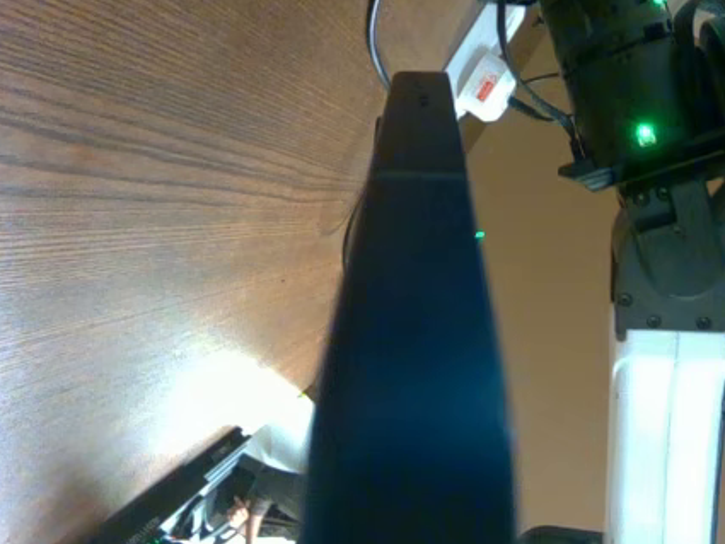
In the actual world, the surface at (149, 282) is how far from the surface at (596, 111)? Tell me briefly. 9.3in or so.
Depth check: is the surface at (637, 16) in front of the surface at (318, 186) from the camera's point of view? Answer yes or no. Yes
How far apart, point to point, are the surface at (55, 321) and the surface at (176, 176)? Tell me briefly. approx 3.1in
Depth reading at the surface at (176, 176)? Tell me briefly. Depth: 9.9in.
